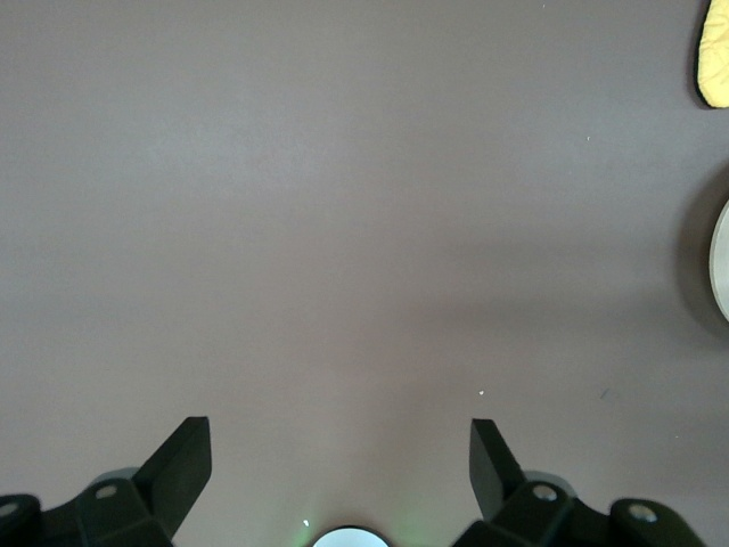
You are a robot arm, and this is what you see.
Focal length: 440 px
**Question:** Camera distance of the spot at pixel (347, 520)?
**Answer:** 28.5 inches

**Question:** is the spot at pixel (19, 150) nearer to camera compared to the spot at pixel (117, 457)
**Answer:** yep

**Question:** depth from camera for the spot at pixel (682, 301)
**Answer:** 25.2 inches

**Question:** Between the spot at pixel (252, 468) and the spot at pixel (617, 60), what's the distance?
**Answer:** 31.5 inches

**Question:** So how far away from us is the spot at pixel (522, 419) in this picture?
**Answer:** 26.9 inches

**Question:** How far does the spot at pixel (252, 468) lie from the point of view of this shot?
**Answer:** 28.0 inches

